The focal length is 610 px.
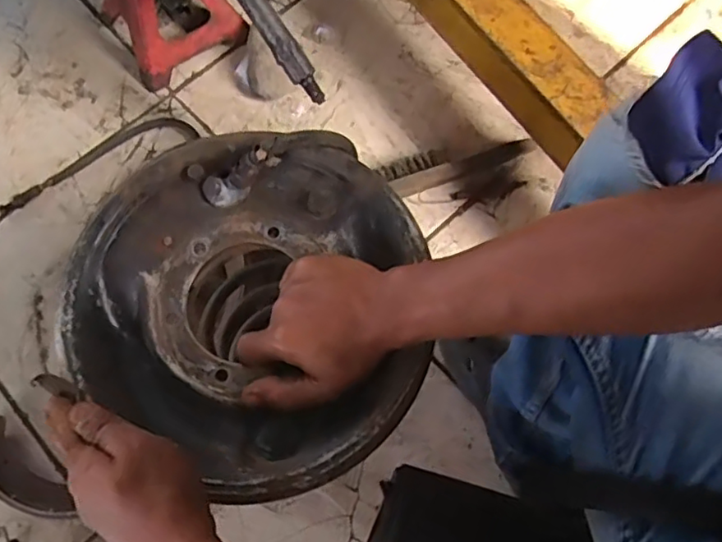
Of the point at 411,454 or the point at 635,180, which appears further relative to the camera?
the point at 411,454

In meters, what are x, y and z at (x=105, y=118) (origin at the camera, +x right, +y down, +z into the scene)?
(-0.356, -0.212, 0.847)

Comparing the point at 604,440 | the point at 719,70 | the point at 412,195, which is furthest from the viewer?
the point at 412,195

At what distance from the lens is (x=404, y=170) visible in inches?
31.56

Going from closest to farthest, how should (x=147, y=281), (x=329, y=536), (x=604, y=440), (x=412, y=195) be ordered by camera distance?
(x=604, y=440) < (x=147, y=281) < (x=329, y=536) < (x=412, y=195)

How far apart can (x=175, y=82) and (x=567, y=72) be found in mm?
533

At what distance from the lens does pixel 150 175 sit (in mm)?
468

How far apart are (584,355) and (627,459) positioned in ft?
0.234

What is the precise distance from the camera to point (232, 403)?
0.426 metres

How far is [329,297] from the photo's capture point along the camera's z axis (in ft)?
1.351

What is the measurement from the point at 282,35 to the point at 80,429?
0.414 metres

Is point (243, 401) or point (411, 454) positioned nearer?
point (243, 401)

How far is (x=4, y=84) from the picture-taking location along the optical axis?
85.8 cm

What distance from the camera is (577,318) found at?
352 millimetres

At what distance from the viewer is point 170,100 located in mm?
862

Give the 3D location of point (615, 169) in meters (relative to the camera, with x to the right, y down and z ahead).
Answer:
(0.160, -0.064, 0.383)

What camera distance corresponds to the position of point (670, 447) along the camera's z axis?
0.383 meters

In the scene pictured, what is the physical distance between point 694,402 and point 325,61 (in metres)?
0.679

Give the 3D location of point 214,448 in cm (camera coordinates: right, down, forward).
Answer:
(-10.1, 12.3, 42.0)

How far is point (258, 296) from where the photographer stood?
0.604 m

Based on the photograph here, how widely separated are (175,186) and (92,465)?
0.213 meters

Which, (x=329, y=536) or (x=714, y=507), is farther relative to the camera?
(x=329, y=536)

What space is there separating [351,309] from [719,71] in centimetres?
25.8
